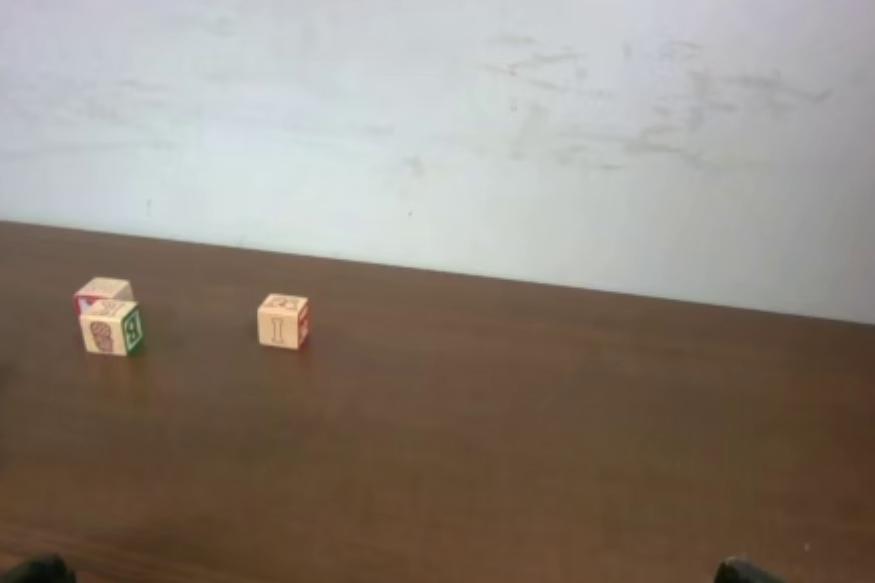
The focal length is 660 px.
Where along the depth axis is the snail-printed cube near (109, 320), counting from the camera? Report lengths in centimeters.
45.2

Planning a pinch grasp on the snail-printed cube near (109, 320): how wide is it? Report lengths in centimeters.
4.0

